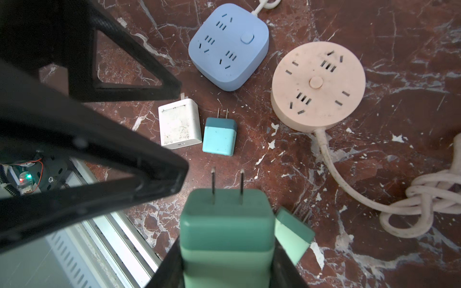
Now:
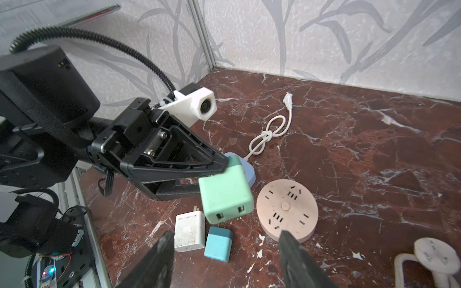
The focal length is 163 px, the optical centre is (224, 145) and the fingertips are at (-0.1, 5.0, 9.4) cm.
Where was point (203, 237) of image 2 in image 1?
[198, 130]
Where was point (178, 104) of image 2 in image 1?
out of view
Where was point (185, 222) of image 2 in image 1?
[172, 114]
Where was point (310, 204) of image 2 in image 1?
[355, 76]
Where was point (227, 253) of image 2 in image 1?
[231, 146]
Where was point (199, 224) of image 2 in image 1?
[191, 115]
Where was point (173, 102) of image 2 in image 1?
out of view
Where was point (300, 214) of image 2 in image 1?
[338, 92]
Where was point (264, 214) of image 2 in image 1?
[283, 96]
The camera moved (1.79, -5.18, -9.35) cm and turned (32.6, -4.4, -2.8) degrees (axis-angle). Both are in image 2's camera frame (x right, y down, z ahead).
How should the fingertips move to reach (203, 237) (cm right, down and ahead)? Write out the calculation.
Match in image 1: (198, 130)
Lens distortion: small
Without the rotation = (198, 130) rotated by (-32.6, 4.4, 2.8) degrees = (207, 228)
Disparity in y = 228 - 237 = -9 px, too small to triangulate
Depth by eye: about 30.3 cm
Right of the camera: about -4.0 cm
Down from the camera: about 16.0 cm
From the fingertips = (right, down, depth) - fingertips = (-4.0, 16.0, 30.3) - (-0.1, 5.0, 9.4) = (-3.9, 11.0, 20.9) cm
If I closed now, would that point be between the fingertips? no
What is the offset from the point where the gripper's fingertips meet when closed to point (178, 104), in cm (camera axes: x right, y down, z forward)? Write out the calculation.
Match in image 1: out of view, so can't triangulate
Depth by eye: about 19.9 cm
Right of the camera: about -5.6 cm
Down from the camera: about -4.7 cm
From the fingertips = (right, down, depth) - fingertips = (-5.6, -4.7, 19.9) - (-0.1, 5.0, 9.4) = (-5.5, -9.7, 10.5) cm
If I closed now, would that point be between the fingertips? no
